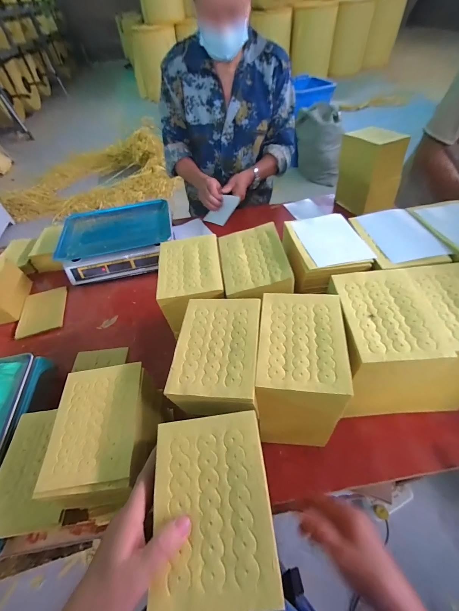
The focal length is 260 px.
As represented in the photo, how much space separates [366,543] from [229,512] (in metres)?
0.168

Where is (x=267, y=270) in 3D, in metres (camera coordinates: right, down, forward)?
(0.066, -0.062, 0.462)

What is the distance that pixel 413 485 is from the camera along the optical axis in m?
1.090

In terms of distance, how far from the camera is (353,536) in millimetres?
303

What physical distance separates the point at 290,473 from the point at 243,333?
274mm

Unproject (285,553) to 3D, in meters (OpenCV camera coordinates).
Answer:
(0.199, 0.882, 0.941)

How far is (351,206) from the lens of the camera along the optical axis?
903mm

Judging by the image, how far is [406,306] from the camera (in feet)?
1.268

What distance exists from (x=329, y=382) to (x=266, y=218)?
30.35 inches

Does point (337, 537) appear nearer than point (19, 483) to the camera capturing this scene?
Yes

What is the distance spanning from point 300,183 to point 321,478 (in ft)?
8.693

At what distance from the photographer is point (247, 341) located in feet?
1.228

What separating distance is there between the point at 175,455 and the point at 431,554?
1.351 metres

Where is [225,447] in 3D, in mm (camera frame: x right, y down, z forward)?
(-5, 160, 298)

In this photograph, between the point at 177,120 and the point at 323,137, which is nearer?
the point at 177,120

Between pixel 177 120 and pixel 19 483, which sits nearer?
pixel 19 483

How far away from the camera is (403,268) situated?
1.436 feet

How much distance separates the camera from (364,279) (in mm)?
427

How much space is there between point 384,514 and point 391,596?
1.043m

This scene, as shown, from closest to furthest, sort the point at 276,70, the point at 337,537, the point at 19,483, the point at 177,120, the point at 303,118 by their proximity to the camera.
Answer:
the point at 337,537
the point at 19,483
the point at 276,70
the point at 177,120
the point at 303,118

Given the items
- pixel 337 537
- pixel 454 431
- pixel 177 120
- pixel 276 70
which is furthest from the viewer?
pixel 177 120

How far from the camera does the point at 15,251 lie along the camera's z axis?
86.5cm

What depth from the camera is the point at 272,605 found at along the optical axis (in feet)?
0.732
